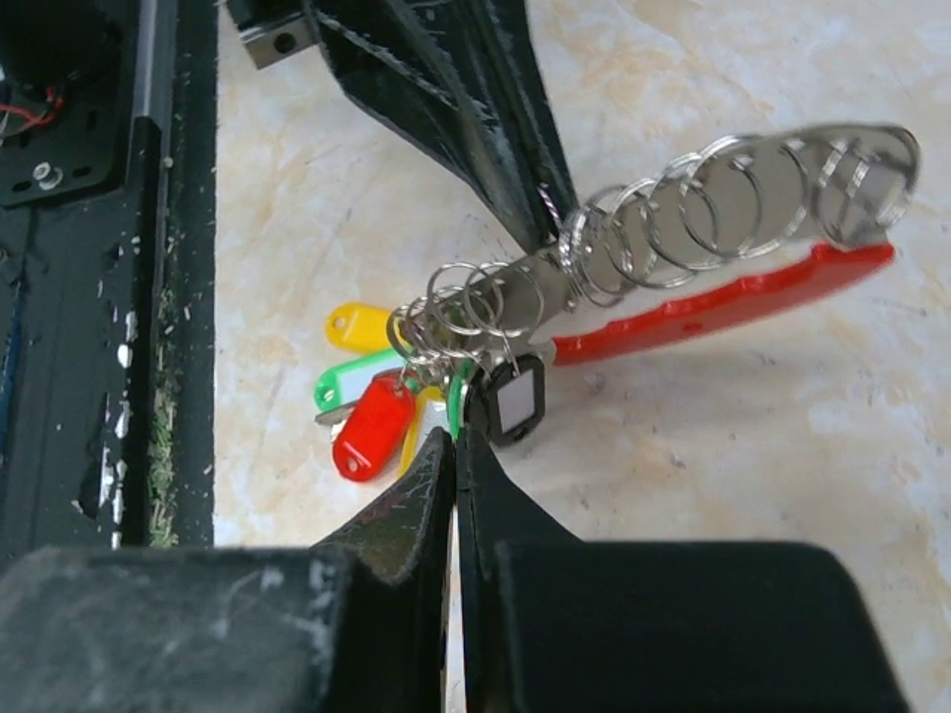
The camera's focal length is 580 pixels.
To drag the red-tagged key at (x=367, y=441) away from the red handle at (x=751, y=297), should I pull it rightward in the picture?
A. no B. yes

A. no

Pulling a string tight with the red handle as the anchor and the red-tagged key at (x=367, y=441) as the far end, which way does it stretch in the image, right or left?
A. left B. right

A. left

In a NumPy image array indexed as img[row, col] with row 0 at the top, is the row index of the red-tagged key at (x=367, y=441) larger than that of the red handle?
A. yes B. no

A. yes

Which of the red handle or the red-tagged key at (x=367, y=441) leaves more empty space between itself and the top of the image?
A. the red handle B. the red-tagged key

B. the red-tagged key

